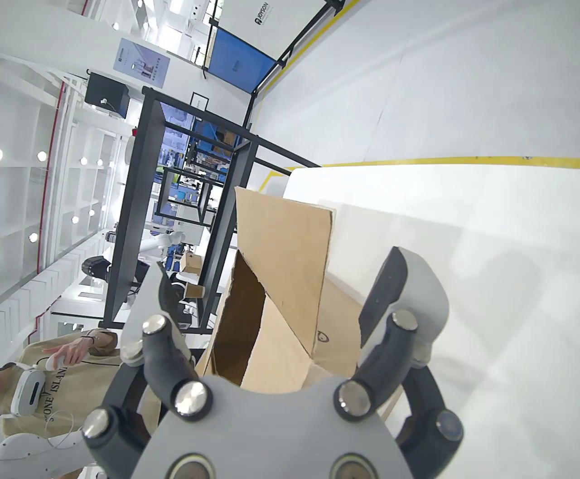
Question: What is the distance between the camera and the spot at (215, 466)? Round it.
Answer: 5 centimeters.

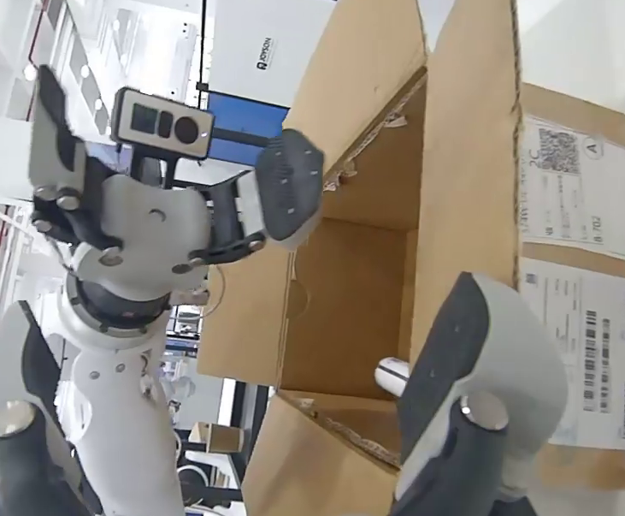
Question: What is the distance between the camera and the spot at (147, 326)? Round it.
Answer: 27 centimeters.

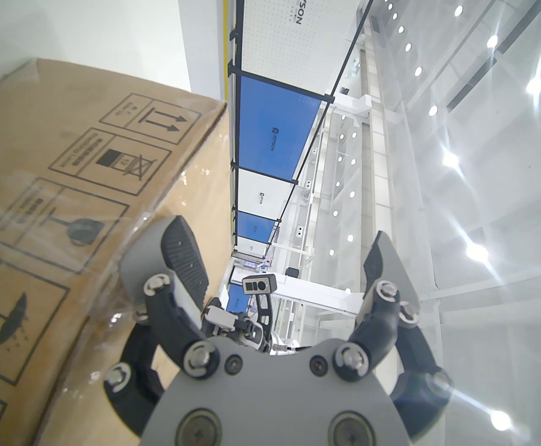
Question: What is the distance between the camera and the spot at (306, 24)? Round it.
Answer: 166 centimeters.

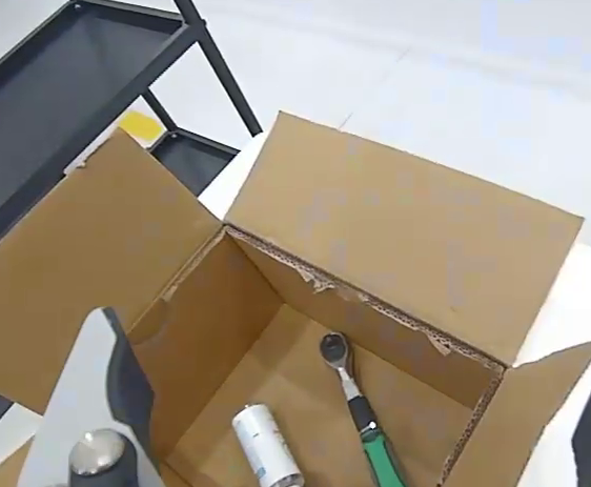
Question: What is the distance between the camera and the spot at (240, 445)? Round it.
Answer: 54 centimeters.

